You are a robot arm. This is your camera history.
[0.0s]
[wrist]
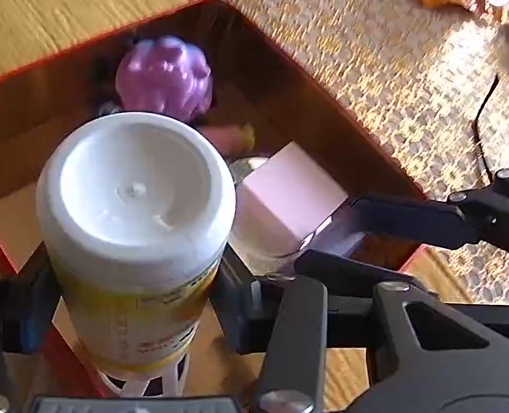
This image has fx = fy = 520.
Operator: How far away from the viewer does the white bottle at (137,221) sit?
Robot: Roughly 90 mm
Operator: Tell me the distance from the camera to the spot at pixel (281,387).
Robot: Roughly 70 mm
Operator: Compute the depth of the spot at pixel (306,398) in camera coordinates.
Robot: Roughly 68 mm
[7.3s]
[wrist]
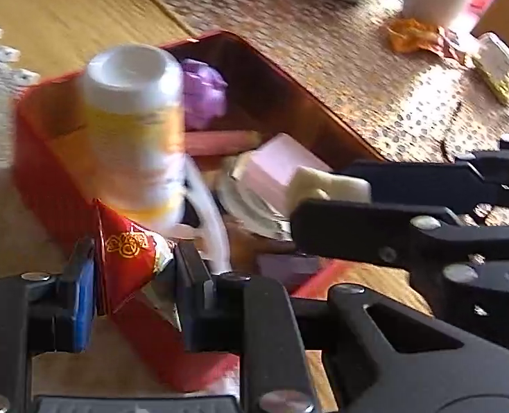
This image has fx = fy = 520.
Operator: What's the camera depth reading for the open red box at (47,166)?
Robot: Roughly 250 mm
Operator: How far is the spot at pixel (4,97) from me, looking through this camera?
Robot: Roughly 340 mm
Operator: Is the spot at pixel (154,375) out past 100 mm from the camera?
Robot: Yep
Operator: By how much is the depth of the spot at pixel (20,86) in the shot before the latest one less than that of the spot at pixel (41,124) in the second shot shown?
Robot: 73 mm
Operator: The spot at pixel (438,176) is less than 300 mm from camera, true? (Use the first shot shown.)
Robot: Nope
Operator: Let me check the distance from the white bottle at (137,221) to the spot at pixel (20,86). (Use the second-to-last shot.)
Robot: Roughly 170 mm
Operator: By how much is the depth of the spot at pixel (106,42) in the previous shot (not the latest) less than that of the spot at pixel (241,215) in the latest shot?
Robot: 60 mm
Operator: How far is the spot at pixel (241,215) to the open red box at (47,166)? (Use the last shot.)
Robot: Roughly 115 mm
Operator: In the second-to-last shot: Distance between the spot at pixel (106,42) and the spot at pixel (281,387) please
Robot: Roughly 220 mm
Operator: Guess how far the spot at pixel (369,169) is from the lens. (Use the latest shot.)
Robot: Roughly 187 mm
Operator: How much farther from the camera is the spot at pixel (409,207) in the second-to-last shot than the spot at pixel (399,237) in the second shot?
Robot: 67 mm
